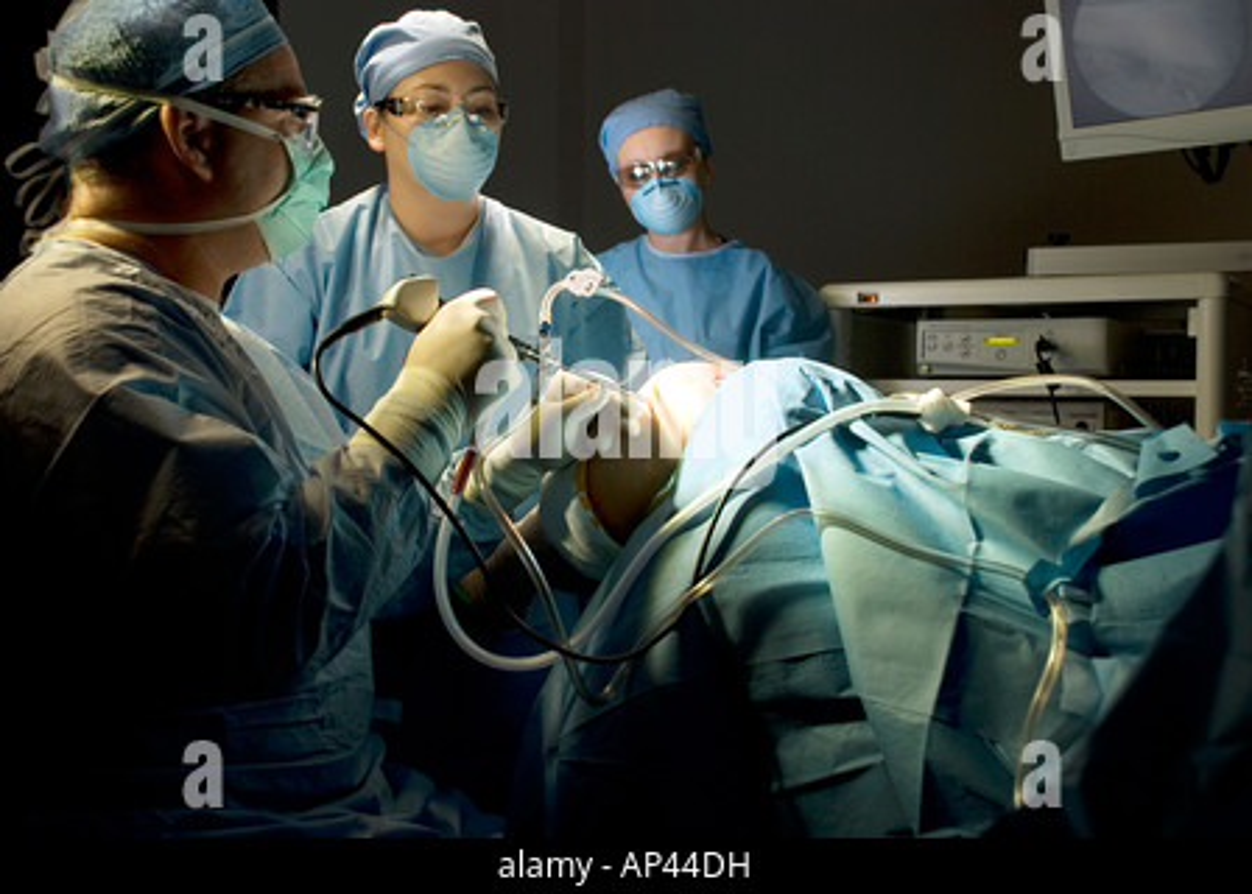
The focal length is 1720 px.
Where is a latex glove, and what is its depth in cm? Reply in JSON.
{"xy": [442, 381], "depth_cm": 143.5}
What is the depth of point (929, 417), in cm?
149.8
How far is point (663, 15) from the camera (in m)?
3.138
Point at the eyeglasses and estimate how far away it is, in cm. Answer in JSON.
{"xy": [445, 107], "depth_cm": 205.8}
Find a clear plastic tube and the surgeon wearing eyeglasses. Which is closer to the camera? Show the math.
Clear plastic tube: at (1046, 680), depth ≈ 128.0 cm
Surgeon wearing eyeglasses: at (697, 250), depth ≈ 265.7 cm
Depths: 128.0 < 265.7
Closer: clear plastic tube
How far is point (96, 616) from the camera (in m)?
1.270
